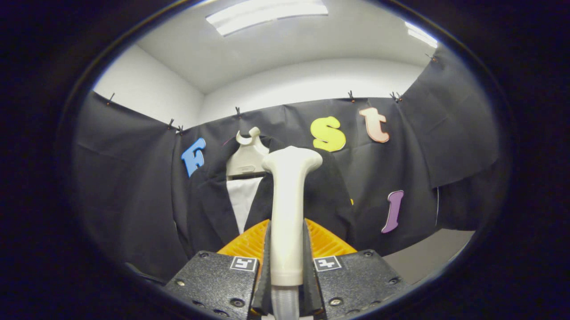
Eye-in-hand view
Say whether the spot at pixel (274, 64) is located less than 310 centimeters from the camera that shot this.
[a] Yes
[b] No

[a] Yes

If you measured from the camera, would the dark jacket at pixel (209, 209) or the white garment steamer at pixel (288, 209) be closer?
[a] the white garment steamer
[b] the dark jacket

[a] the white garment steamer

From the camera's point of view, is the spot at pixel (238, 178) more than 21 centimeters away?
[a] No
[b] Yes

[b] Yes

